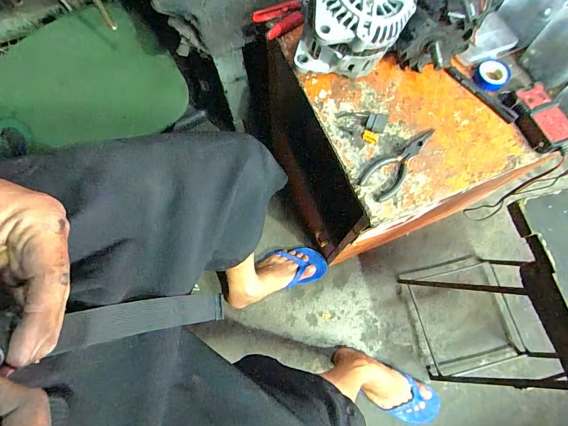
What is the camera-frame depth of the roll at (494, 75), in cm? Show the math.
Edges: (472, 75), (511, 75)
True size parallel to the image plane ≈ 6.3 cm
Size in pixels = 511 − 472 = 39 px
Focal length ≈ 320 px
Depth = focal length × true size ÷ size in pixels = 320 × 6.3 ÷ 39 = 51.7 cm
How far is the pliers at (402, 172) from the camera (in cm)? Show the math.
Edges: (434, 130), (375, 200)
True size parallel to the image plane ≈ 13.7 cm
Size in pixels = √((434 − 375)² + (200 − 130)²) = 92 px
Depth = focal length × true size ÷ size in pixels = 320 × 13.7 ÷ 92 = 47.7 cm
